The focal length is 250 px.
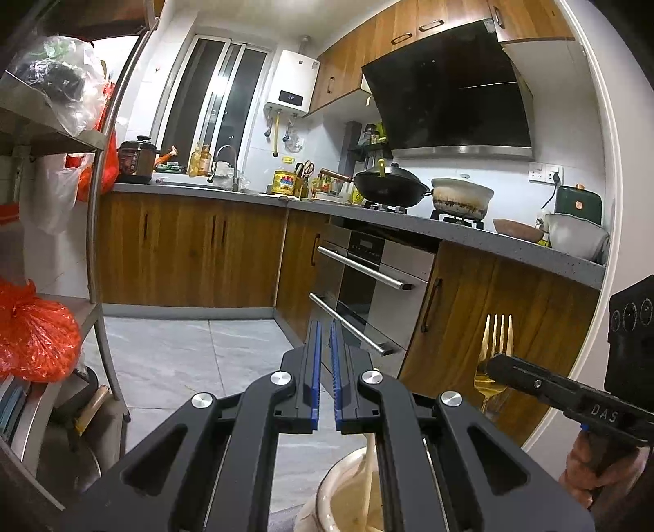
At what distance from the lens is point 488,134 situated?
82.1cm

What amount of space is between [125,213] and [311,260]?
3.473ft

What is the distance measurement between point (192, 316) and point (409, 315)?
1268 mm

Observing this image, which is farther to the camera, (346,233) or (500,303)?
(346,233)

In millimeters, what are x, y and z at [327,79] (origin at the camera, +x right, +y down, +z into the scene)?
(30, -1427, 1514)

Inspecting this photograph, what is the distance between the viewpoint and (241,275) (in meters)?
1.466

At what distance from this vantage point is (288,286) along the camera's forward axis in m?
1.451

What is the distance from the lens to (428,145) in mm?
1159

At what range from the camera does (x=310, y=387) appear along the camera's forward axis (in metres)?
0.076

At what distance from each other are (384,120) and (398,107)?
160 millimetres

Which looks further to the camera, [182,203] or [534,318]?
[182,203]

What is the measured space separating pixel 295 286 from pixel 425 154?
3.401ft

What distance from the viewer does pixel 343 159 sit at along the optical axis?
1.865m

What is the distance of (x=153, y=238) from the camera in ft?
3.753

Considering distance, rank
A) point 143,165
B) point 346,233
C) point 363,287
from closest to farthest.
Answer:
point 363,287
point 346,233
point 143,165

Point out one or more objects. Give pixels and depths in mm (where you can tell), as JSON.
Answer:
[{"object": "wok", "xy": [388, 186], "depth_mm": 1041}, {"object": "oven", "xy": [368, 287], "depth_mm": 837}, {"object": "wooden chopstick", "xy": [369, 454]}]

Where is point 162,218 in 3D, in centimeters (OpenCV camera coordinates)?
(-87.2, -27.1, 114.3)

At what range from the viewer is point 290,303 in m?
1.414
